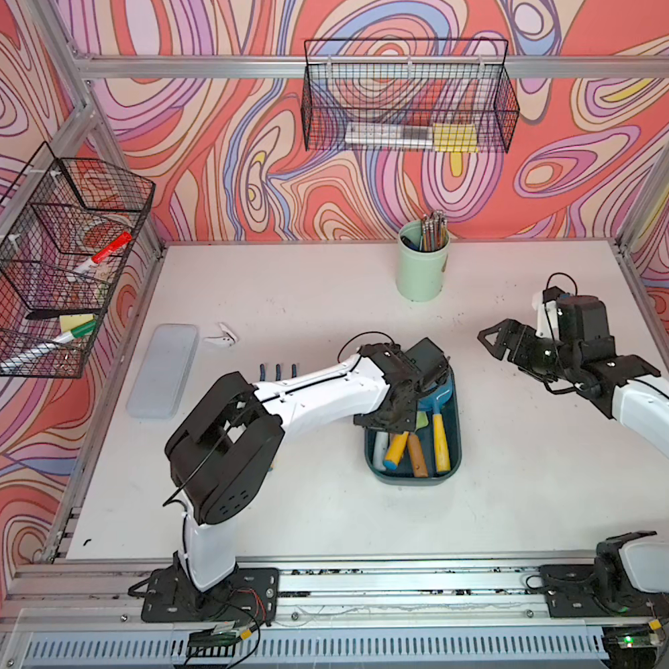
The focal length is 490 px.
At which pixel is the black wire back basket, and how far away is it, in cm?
(404, 94), 99.0 cm
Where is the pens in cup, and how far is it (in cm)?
(433, 232), 102.5 cm
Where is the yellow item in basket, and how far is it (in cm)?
(459, 137), 93.6 cm
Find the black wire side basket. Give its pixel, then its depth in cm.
(25, 300), 74.8 cm
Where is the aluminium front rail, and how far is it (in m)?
(415, 616), 0.736 m
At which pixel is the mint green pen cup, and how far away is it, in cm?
(423, 245), 106.3 cm
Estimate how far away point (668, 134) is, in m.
1.044
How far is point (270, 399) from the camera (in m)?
0.503
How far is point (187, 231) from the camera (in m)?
1.246
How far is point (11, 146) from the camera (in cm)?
78.1
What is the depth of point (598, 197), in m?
1.178
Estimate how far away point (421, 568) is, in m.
0.789
